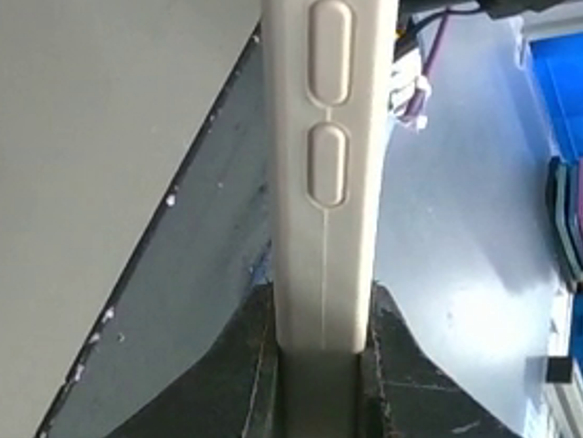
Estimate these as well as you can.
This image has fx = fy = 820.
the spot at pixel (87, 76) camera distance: 0.28 metres
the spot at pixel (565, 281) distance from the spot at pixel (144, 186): 0.71 metres
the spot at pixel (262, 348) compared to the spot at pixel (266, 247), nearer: the spot at pixel (262, 348)
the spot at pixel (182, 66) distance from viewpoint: 0.33 metres
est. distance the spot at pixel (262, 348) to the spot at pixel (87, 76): 0.19 metres
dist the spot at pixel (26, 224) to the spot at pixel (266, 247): 0.13 metres
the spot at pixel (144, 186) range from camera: 0.30 metres
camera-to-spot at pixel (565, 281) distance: 0.91 metres
